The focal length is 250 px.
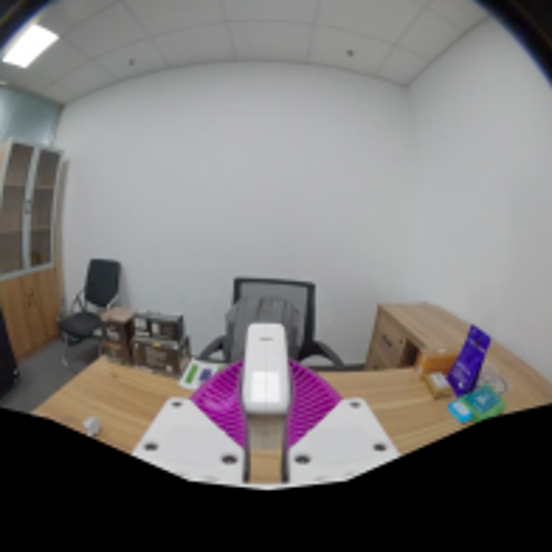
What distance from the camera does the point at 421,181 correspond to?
1563 mm

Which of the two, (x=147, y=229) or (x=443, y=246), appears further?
(x=147, y=229)

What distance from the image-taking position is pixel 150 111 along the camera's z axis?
1452 millimetres

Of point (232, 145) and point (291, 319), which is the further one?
point (232, 145)

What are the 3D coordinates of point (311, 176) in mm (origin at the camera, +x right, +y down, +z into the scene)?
(250, -694, 1610)

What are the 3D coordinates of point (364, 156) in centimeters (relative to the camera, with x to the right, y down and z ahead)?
(66.6, -87.9, 159.1)

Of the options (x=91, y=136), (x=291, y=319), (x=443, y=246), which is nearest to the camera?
(x=291, y=319)

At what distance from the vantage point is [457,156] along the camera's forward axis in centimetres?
108.5

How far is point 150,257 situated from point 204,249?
43.3 cm

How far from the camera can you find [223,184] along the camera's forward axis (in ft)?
5.242

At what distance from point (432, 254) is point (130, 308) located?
2326 mm

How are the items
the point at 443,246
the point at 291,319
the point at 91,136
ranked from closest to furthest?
the point at 291,319 < the point at 443,246 < the point at 91,136

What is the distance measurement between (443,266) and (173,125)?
2183mm

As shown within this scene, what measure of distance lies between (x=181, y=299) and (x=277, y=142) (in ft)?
4.392

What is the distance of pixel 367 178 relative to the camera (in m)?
1.623

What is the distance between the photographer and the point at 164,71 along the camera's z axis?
1.378 meters

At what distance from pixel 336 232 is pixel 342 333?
0.765m

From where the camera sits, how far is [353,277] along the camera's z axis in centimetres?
174.8

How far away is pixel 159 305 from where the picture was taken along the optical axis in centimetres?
173.4

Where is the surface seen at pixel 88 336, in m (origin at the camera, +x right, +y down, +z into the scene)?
(-1.277, 0.433, 1.283)

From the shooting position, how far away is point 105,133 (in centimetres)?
145.7

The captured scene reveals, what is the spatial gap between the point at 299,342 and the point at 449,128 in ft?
5.493
